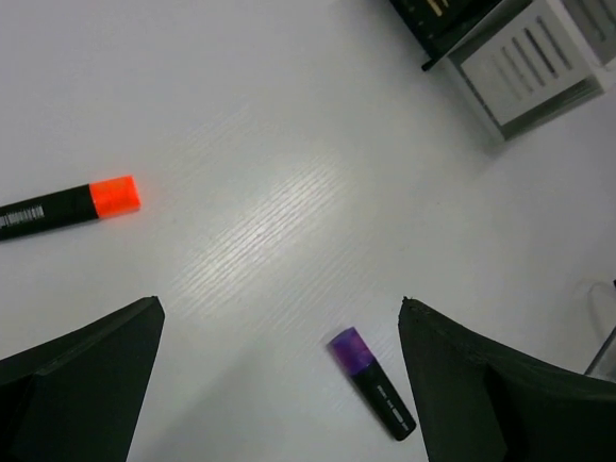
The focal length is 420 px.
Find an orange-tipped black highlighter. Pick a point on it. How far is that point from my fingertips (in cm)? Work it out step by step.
Where the fingertips would meet: pixel (276, 307), depth ~ 14.9 cm
Orange-tipped black highlighter: pixel (63, 210), depth ~ 30.5 cm
Forward = object depth - fingertip depth = 30.5 - 14.9 = 15.6 cm
Right of the fingertips ~ -16.4 cm
Down from the fingertips ~ -5.2 cm
Distance = sqrt(forward**2 + right**2 + down**2) = sqrt(15.6**2 + (-16.4)**2 + (-5.2)**2) = 23.2 cm
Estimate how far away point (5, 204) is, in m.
0.31
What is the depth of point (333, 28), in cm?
40.9
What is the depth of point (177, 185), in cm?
34.5
